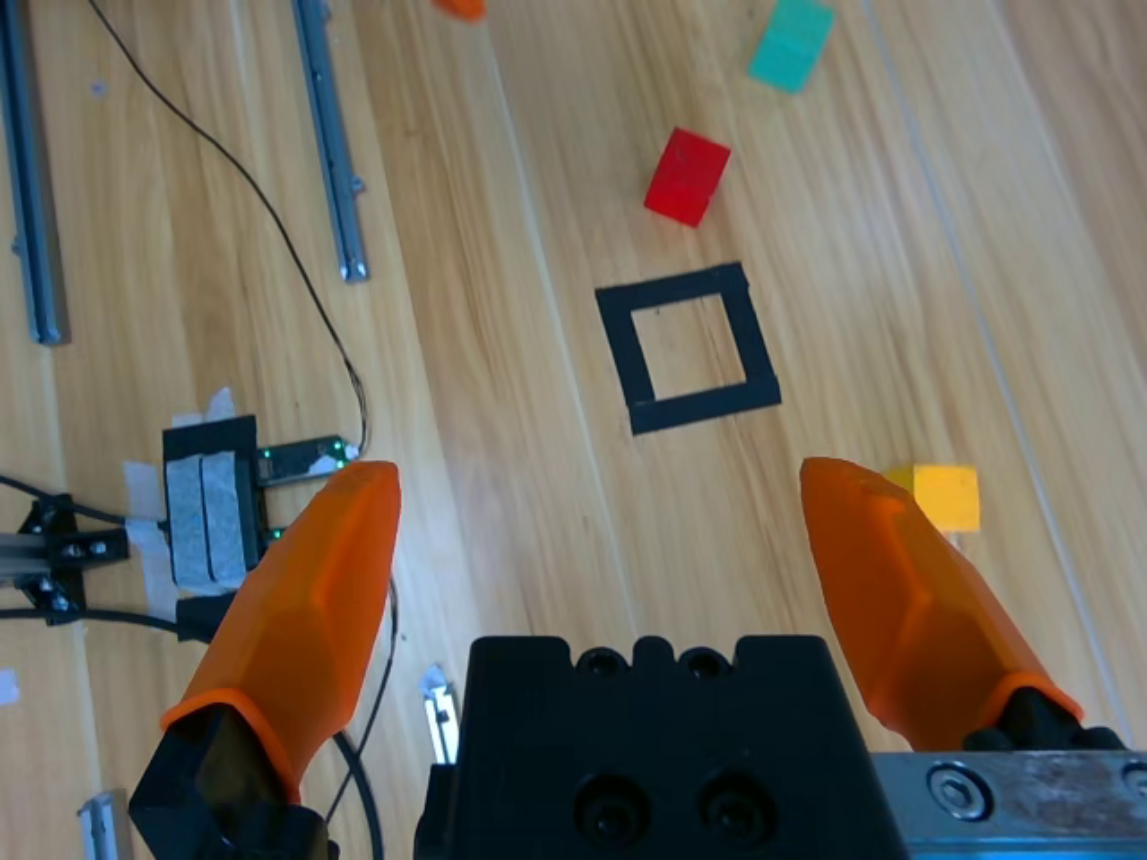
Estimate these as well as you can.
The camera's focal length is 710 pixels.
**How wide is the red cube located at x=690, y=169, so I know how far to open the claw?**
3.8 cm.

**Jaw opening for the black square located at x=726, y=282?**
10.0 cm.

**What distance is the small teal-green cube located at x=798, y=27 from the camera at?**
46.9 cm.

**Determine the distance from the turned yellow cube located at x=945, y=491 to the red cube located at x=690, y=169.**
25.2 cm.

